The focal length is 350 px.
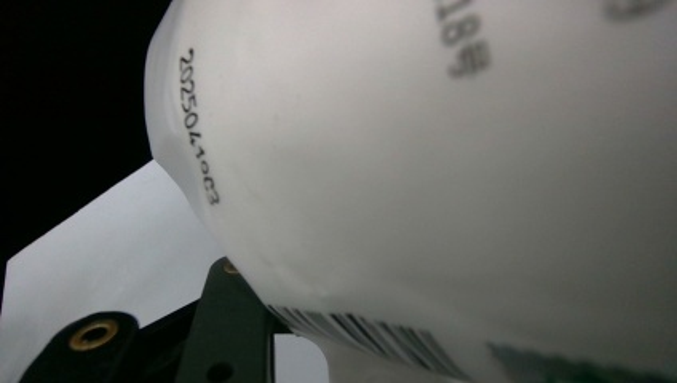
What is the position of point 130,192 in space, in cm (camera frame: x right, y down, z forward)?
(-18.4, 0.1, 30.6)

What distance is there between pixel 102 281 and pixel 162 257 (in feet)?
0.15

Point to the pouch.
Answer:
(447, 177)

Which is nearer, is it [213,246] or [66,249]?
[213,246]

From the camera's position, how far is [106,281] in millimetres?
227

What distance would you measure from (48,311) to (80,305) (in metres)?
0.03

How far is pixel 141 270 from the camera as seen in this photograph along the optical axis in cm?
22.2

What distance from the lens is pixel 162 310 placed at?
0.627ft

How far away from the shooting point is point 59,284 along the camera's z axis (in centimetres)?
24.3

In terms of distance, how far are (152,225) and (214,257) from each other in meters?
0.08

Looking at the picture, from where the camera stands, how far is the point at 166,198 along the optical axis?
27.5 cm

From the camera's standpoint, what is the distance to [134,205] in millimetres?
286

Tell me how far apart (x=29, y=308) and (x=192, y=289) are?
0.14 metres

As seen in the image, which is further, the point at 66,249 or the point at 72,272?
the point at 66,249

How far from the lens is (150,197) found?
0.29 m

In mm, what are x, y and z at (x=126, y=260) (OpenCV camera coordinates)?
(-144, 48, 235)

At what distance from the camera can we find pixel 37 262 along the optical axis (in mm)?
275
